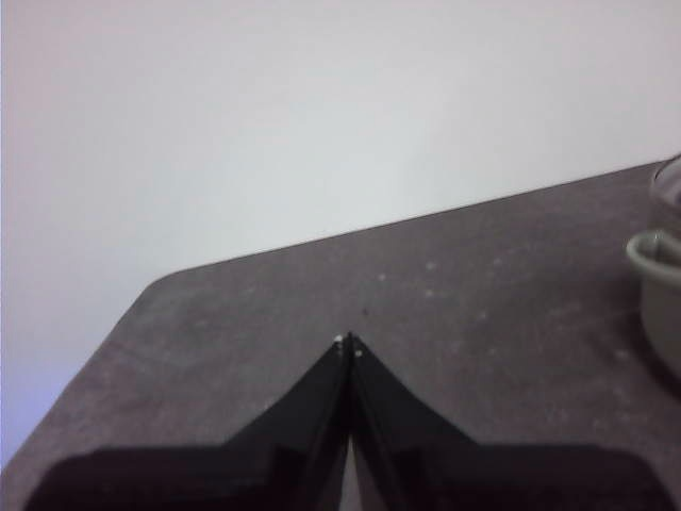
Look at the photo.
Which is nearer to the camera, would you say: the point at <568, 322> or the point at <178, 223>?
The point at <568, 322>
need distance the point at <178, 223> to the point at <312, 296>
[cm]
~30.0 cm
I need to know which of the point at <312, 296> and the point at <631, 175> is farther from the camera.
The point at <631, 175>
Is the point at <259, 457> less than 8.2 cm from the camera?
Yes
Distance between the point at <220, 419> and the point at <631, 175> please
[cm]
~71.5 cm
